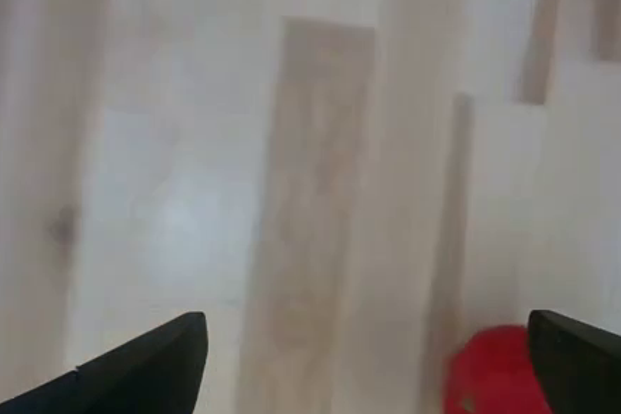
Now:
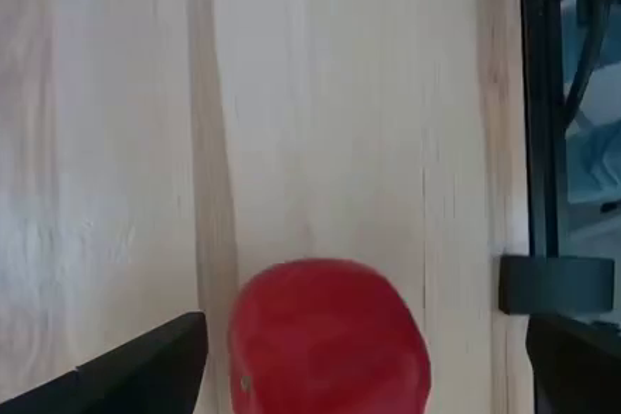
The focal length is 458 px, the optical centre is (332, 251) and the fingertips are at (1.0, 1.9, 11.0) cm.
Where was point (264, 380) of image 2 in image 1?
[484, 406]
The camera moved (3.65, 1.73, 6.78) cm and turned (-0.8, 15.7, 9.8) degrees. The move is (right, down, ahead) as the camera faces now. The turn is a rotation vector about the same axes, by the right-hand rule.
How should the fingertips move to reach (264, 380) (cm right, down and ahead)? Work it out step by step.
In image 1: (484, 406)
Lens distortion: small
Without the rotation = (484, 406) rotated by (0.8, -15.7, -9.8) degrees = (375, 374)
Disparity in x = 375 - 264 = 111 px
Pixels from centre = 375 - 332 = 43 px
Depth = (focal length · move right - pixels from centre · move ahead) / disparity = (458 · 3.65 - 43 · 6.78) / 111 = (1671.7 - 291.54) / 111 = 1380.16 / 111 = 12.4 cm
Right of the camera = (x - centre x) · depth / focal length = (264 - 332) · 12.4 / 458 = -1.8 cm
Down from the camera = (y - centre y) · depth / focal length = (380 - 251) · 12.4 / 458 = 3.5 cm
Offset = (right, down, depth) - fingertips = (-1.8, 3.5, 12.4) - (1.0, 1.9, 11.0) = (-2.8, 1.6, 1.4) cm
Would the fingertips close on that exact spot? no
